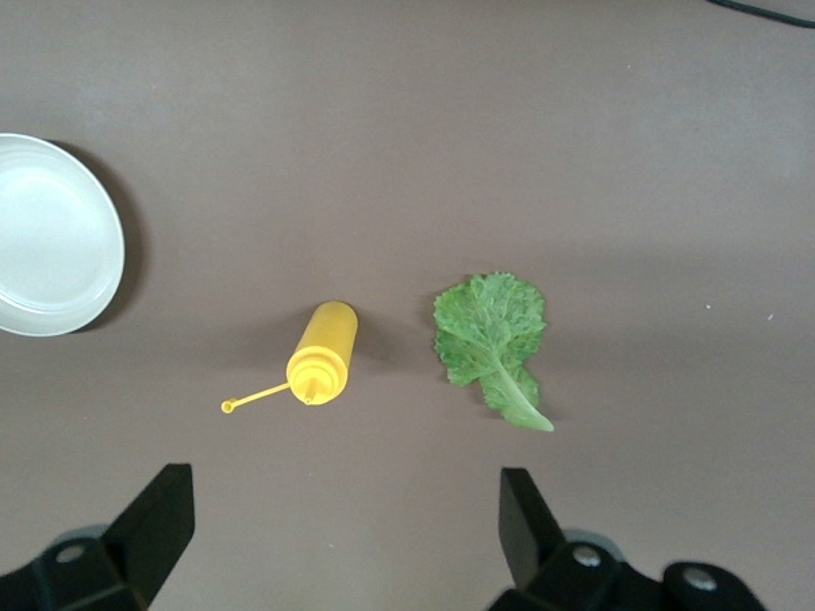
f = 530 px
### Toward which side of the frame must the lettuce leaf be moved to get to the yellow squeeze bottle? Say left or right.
left

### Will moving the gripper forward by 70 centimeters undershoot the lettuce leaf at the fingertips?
no

